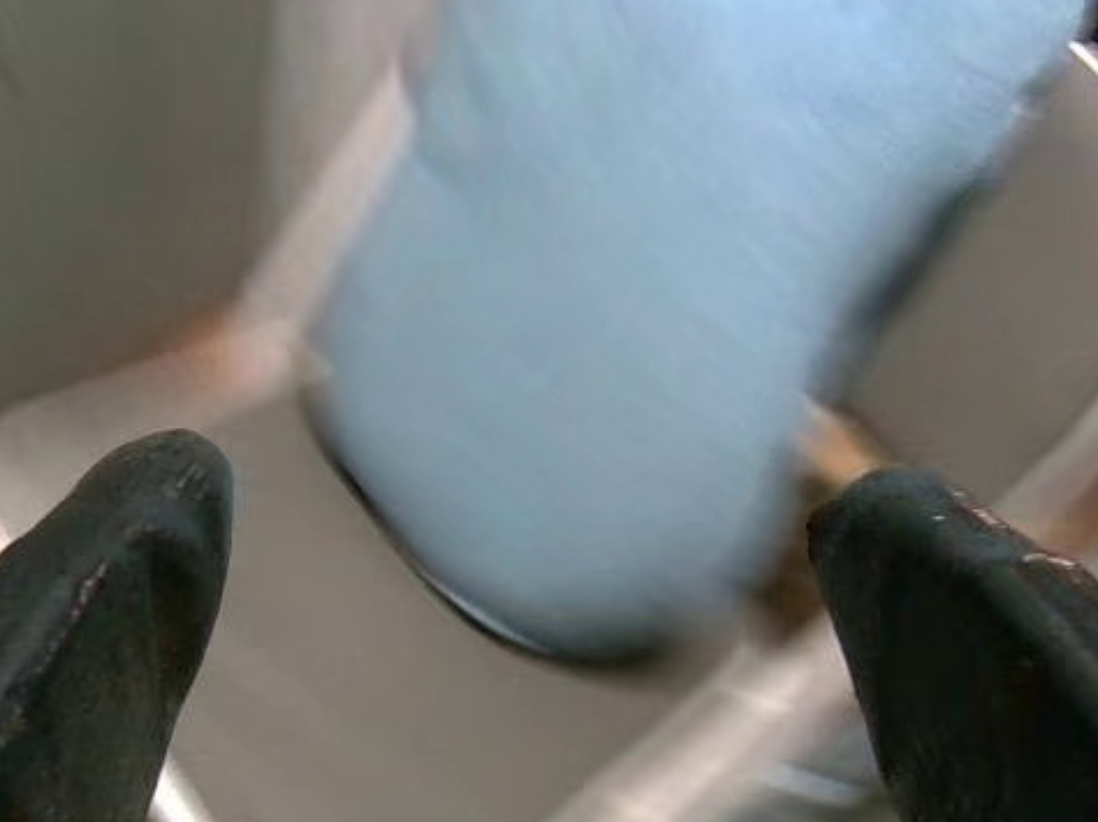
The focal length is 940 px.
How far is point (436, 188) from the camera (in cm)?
48.3
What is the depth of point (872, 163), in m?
0.376
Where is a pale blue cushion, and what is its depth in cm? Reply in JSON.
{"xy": [714, 230], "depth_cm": 40.5}
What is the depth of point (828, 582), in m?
0.100
